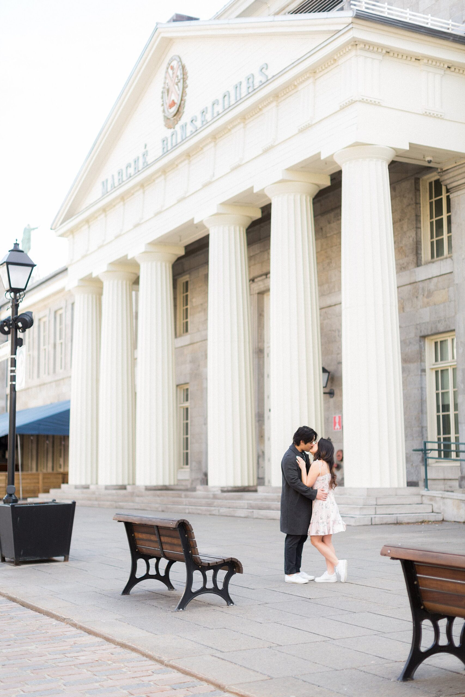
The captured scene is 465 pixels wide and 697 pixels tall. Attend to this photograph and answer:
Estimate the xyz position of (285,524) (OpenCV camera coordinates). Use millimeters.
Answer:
(578, 1934, 9305)

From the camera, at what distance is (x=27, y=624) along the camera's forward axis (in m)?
7.85

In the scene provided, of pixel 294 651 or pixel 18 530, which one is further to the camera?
pixel 18 530

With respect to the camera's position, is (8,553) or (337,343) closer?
(8,553)

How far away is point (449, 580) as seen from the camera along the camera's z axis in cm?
527

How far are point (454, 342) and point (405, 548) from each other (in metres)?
14.7

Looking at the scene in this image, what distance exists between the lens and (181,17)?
26641mm

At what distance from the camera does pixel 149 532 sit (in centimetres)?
890

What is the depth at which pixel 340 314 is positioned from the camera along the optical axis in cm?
2261

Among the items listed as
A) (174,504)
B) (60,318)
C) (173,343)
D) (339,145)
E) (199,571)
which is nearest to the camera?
(199,571)

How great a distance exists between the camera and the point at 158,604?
8.52 metres

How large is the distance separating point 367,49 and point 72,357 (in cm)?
1939

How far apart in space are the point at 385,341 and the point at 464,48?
647cm

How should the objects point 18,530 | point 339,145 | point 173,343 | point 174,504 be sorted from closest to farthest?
point 18,530
point 339,145
point 174,504
point 173,343

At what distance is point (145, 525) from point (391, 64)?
1216cm

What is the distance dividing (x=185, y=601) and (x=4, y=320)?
6.85 meters

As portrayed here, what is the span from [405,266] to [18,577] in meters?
13.0

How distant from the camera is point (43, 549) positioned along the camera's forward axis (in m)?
11.9

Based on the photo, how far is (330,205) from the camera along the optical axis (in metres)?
23.1

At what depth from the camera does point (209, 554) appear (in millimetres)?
12047

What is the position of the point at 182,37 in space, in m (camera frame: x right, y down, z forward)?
(-1.40, -8.70, 23.64)

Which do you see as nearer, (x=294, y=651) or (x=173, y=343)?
(x=294, y=651)

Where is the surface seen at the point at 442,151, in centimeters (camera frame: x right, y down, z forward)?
(442, -415, 1778)
